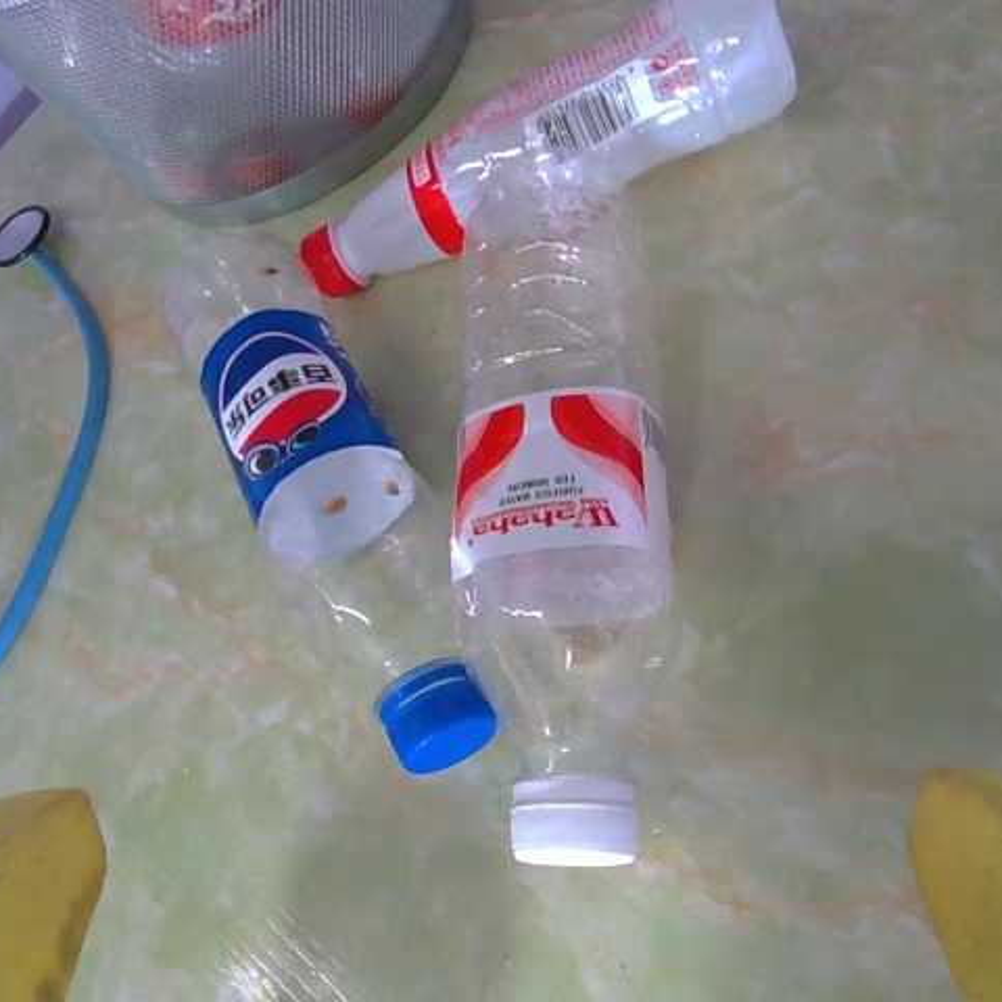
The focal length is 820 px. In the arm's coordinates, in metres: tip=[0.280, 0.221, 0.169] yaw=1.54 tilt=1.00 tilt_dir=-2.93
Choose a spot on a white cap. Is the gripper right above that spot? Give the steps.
White cap: at (568, 819)
Spot straight below the gripper: (702, 901)
Error right in the image ≈ -0.023 m
Error up in the image ≈ 0.016 m
Image right, in the arm's axes = (cos(yaw), sin(yaw)) = (cos(1.54), sin(1.54)) = (0.031, 1.000)
Image up, in the arm's axes = (-sin(yaw), cos(yaw)) = (-1.000, 0.031)
Move = error right · image right + error up · image up = -0.023 · (0.031, 1.000) + 0.016 · (-1.000, 0.031) = (-0.017, -0.023) m
Goal = tip + move = (0.280, 0.221) + (-0.017, -0.023) = (0.263, 0.198) m
Length of the move = √((-0.017)² + (-0.023)²) = 0.029 m
Lined up (within 0.02 m)? 0.029 ≥ 0.02, so no
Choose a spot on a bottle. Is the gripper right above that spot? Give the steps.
Bottle: at (349, 522)
Spot straight below the gripper: (702, 901)
Error right in the image ≈ -0.079 m
Error up in the image ≈ 0.101 m
Image right, in the arm's axes = (cos(yaw), sin(yaw)) = (cos(1.54), sin(1.54)) = (0.031, 1.000)
Image up, in the arm's axes = (-sin(yaw), cos(yaw)) = (-1.000, 0.031)
Move = error right · image right + error up · image up = -0.079 · (0.031, 1.000) + 0.101 · (-1.000, 0.031) = (-0.103, -0.076) m
Goal = tip + move = (0.280, 0.221) + (-0.103, -0.076) = (0.177, 0.145) m
Length of the move = √((-0.103)² + (-0.076)²) = 0.128 m
Lined up (within 0.02 m)? 0.128 ≥ 0.02, so no
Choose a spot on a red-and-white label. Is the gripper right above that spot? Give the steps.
Red-and-white label: at (558, 468)
Spot straight below the gripper: (702, 901)
Error right in the image ≈ -0.014 m
Error up in the image ≈ 0.102 m
Image right, in the arm's axes = (cos(yaw), sin(yaw)) = (cos(1.54), sin(1.54)) = (0.031, 1.000)
Image up, in the arm's axes = (-sin(yaw), cos(yaw)) = (-1.000, 0.031)
Move = error right · image right + error up · image up = -0.014 · (0.031, 1.000) + 0.102 · (-1.000, 0.031) = (-0.102, -0.011) m
Goal = tip + move = (0.280, 0.221) + (-0.102, -0.011) = (0.178, 0.210) m
Length of the move = √((-0.102)² + (-0.011)²) = 0.103 m
Lined up (within 0.02 m)? 0.103 ≥ 0.02, so no
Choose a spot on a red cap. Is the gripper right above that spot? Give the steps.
Red cap: at (322, 261)
Spot straight below the gripper: (702, 901)
Error right in the image ≈ -0.120 m
Error up in the image ≈ 0.250 m
Image right, in the arm's axes = (cos(yaw), sin(yaw)) = (cos(1.54), sin(1.54)) = (0.031, 1.000)
Image up, in the arm's axes = (-sin(yaw), cos(yaw)) = (-1.000, 0.031)
Move = error right · image right + error up · image up = -0.120 · (0.031, 1.000) + 0.250 · (-1.000, 0.031) = (-0.254, -0.112) m
Goal = tip + move = (0.280, 0.221) + (-0.254, -0.112) = (0.026, 0.109) m
Length of the move = √((-0.254)² + (-0.112)²) = 0.278 m
Lined up (within 0.02 m)? 0.278 ≥ 0.02, so no
